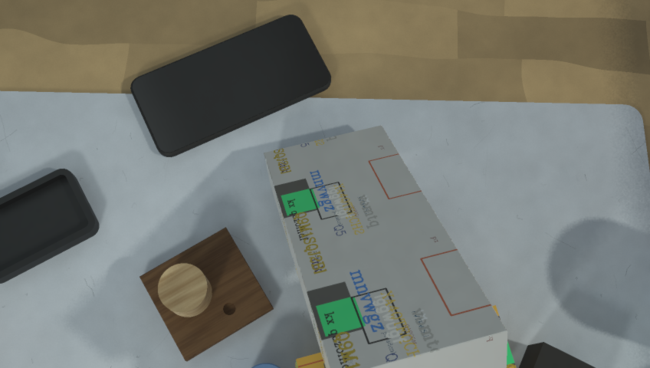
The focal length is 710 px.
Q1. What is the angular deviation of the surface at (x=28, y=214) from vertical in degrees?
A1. 90

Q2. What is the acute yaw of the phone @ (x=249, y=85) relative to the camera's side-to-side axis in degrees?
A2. 26

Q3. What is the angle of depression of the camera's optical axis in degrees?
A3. 73

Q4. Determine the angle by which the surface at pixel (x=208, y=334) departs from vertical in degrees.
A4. 90

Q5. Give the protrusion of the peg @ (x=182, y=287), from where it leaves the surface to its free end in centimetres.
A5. 3.3

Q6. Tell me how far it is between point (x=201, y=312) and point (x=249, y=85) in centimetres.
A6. 19.1

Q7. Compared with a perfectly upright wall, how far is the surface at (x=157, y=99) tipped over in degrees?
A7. 90

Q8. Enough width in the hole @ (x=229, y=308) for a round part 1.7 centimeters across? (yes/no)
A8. No

